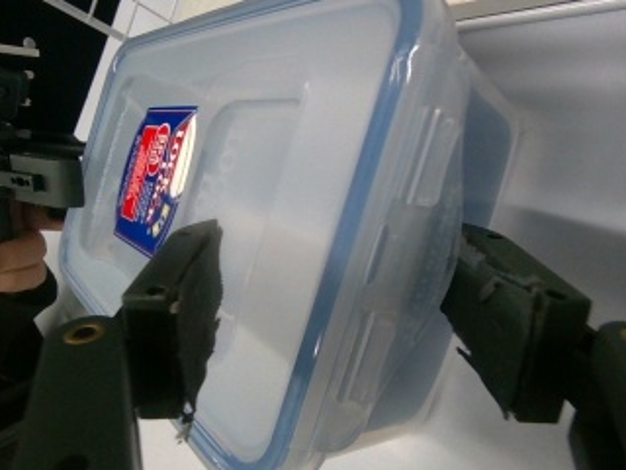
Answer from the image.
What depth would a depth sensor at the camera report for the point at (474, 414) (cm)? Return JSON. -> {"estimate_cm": 12.7}
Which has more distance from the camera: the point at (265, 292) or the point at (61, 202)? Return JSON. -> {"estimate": "point at (61, 202)"}
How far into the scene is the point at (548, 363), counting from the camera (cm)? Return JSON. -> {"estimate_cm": 7.0}
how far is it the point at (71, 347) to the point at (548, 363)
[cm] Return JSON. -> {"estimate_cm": 7.6}
